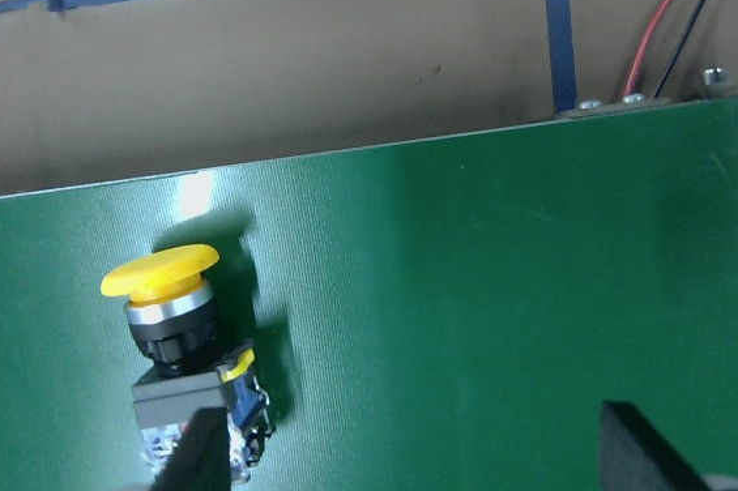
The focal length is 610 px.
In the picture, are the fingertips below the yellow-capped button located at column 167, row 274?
Yes.
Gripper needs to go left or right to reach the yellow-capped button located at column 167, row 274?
Hmm, left.
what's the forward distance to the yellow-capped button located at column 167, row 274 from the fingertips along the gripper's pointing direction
Looks like 0.049 m.
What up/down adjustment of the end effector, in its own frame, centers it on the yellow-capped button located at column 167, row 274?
You'd move 0.027 m up.
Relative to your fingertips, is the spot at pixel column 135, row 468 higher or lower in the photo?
The spot at pixel column 135, row 468 is lower in the photo.
